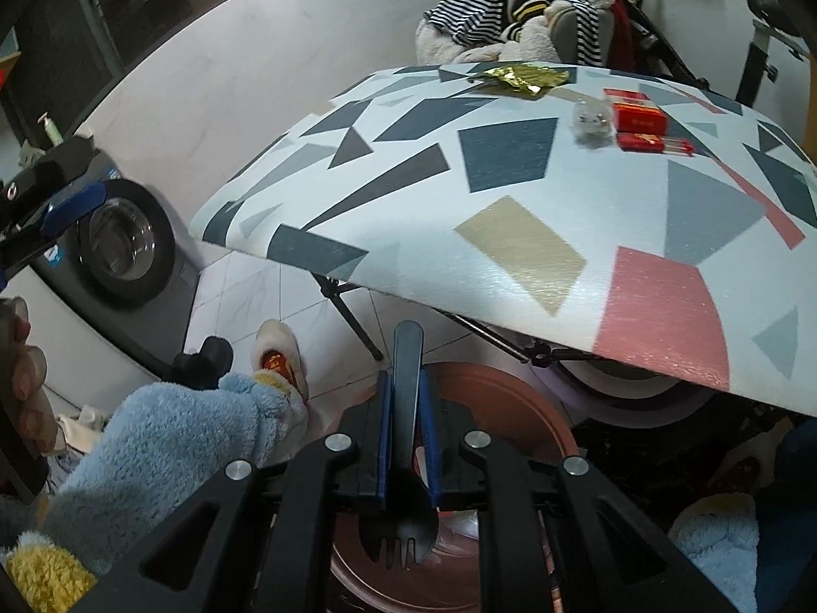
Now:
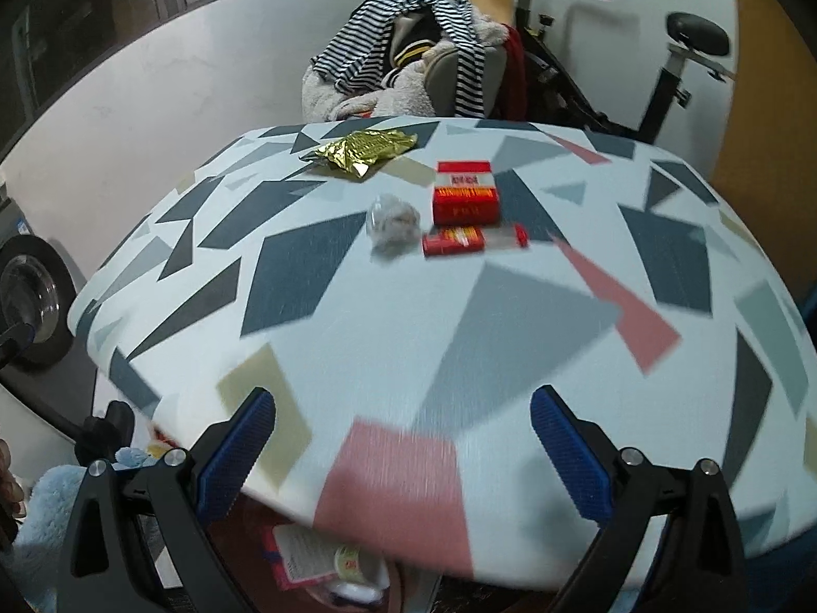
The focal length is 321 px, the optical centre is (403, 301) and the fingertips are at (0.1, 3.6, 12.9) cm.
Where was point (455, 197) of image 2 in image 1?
[634, 110]
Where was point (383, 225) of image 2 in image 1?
[594, 118]
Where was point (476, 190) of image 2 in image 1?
[647, 109]
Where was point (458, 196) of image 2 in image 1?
[636, 110]
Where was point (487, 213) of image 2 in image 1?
[659, 127]
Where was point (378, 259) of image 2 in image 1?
[584, 147]
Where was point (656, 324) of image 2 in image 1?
[789, 223]
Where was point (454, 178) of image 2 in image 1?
[625, 100]
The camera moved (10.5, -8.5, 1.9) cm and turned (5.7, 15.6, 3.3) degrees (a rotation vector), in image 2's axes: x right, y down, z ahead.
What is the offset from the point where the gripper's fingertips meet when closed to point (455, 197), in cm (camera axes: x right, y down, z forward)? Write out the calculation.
In image 1: (634, 110)
Lens distortion: too large to triangulate
Depth by eye: about 25.9 cm
Right of the camera: about 4.3 cm
Down from the camera: about -8.9 cm
From the fingertips = (right, down, depth) - fingertips = (4.3, -8.9, 25.9) - (0.1, 3.6, 12.9) = (4.2, -12.5, 13.0) cm
Between the fingers? no
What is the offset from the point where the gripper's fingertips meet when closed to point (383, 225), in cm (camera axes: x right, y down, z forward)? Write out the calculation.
In image 1: (594, 118)
Lens distortion: too large to triangulate
Depth by eye: about 24.9 cm
Right of the camera: about -1.6 cm
Down from the camera: about -6.1 cm
From the fingertips = (right, down, depth) - fingertips = (-1.6, -6.1, 24.9) - (0.1, 3.6, 12.9) = (-1.7, -9.7, 12.0) cm
Between the fingers? no
